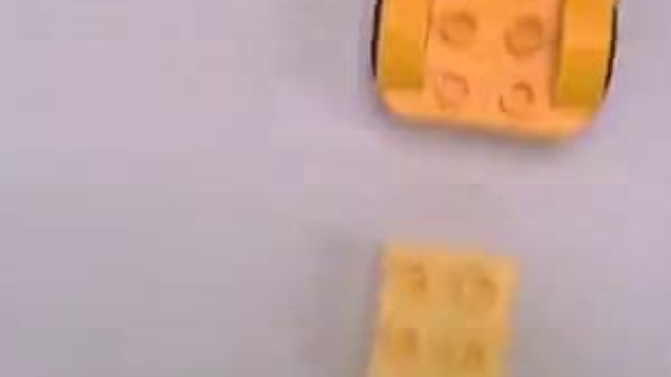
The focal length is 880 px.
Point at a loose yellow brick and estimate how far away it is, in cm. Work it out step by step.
Pixel: (436, 342)
Edges: (373, 333), (509, 349)
Apparent span = sqrt((509 - 373)**2 + (349 - 333)**2) = 137 px
True span ~ 3.3 cm
Distance from the camera = focal length * true span / apparent span = 880 * 3.3 / 137 = 21.2 cm
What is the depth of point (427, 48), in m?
0.218
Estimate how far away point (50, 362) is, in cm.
23.8
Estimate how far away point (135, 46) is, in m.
0.252
